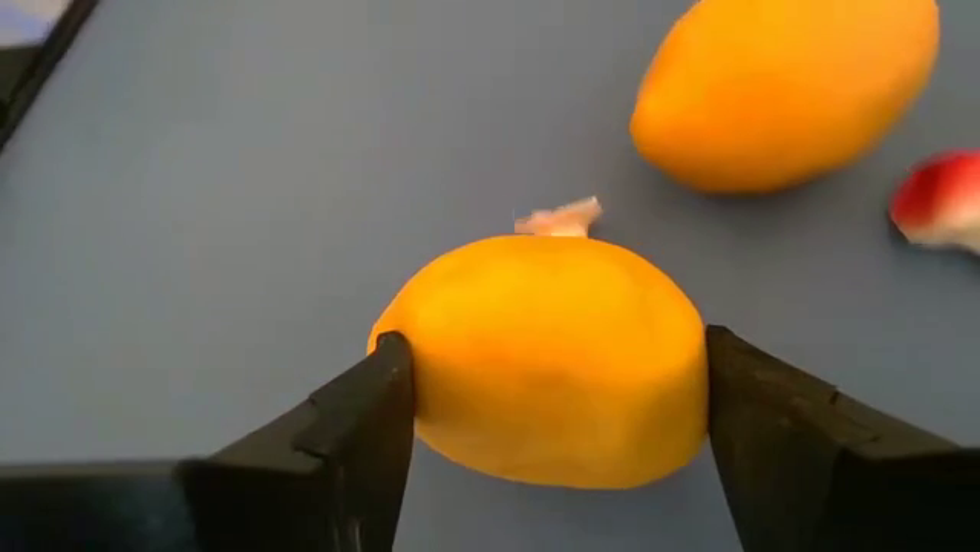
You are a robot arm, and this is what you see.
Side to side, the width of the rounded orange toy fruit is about 6 cm.
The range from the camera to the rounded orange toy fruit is 9 cm.
